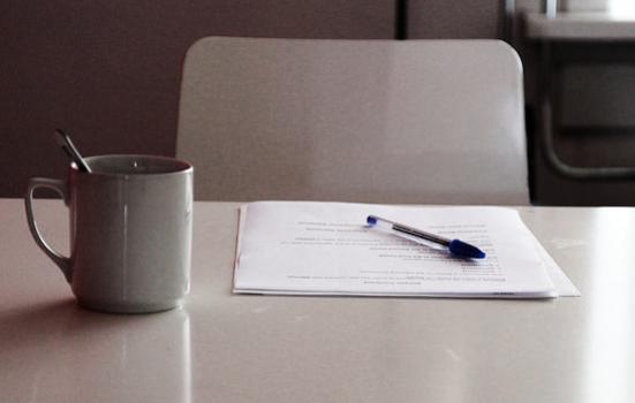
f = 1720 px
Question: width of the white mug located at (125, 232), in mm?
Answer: I'd put it at 96 mm.

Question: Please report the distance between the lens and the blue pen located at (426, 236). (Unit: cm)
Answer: Depth: 124 cm.

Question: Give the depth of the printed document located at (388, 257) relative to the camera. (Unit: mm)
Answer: The camera is 1213 mm from the printed document located at (388, 257).

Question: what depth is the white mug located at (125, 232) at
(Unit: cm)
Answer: The white mug located at (125, 232) sits about 107 cm away.

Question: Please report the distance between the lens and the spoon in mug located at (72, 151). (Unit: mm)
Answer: Roughly 1076 mm from the viewpoint.

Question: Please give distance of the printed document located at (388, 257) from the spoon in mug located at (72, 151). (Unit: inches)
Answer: 10 in

